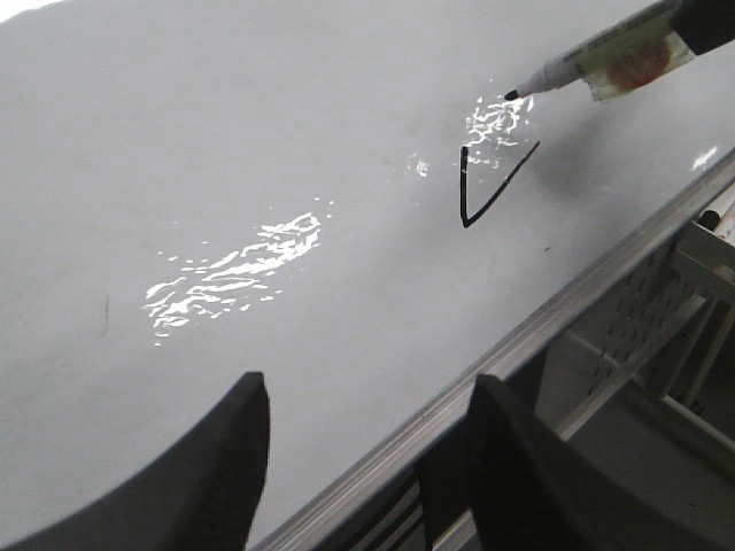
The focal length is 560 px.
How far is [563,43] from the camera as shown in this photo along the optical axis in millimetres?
356

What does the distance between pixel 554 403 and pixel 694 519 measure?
627 mm

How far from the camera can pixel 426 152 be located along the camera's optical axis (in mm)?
311

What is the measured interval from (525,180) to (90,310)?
243 millimetres

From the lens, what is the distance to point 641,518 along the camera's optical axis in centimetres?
6.8

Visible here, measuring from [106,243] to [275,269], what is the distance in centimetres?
7.4

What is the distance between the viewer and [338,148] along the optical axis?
0.948ft

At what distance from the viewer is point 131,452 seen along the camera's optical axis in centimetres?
24.1

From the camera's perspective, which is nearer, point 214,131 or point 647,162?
point 214,131

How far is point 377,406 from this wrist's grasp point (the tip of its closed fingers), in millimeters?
181

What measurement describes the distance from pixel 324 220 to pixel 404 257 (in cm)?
4.9

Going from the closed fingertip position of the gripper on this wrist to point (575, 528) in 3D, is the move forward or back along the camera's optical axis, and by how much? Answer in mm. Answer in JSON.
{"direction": "back", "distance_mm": 51}

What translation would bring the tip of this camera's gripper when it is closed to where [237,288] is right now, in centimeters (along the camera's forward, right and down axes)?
(14.9, -6.1, -1.6)

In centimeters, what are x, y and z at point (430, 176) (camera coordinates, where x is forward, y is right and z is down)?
(31.2, 3.4, -4.2)

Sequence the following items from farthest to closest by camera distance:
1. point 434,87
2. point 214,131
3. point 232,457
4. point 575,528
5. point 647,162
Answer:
point 647,162 > point 434,87 > point 214,131 > point 232,457 > point 575,528

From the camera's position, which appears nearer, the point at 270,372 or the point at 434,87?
the point at 270,372

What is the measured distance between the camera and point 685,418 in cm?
109.2

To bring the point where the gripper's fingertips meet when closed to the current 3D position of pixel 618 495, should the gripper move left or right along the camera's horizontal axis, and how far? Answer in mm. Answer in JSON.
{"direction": "right", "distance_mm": 33}

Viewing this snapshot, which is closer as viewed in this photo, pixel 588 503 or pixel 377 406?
pixel 588 503

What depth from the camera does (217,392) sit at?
0.259m

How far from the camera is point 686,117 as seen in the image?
0.402 metres

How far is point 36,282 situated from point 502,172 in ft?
0.798

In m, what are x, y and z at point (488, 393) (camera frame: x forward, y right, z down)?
(0.103, 0.022, 0.025)

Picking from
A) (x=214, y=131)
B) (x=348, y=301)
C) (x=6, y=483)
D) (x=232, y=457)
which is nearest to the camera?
(x=232, y=457)

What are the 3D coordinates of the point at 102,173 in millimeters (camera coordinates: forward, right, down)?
(243, -113, -34)

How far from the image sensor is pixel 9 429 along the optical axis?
0.725ft

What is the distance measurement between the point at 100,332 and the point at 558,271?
0.254 meters
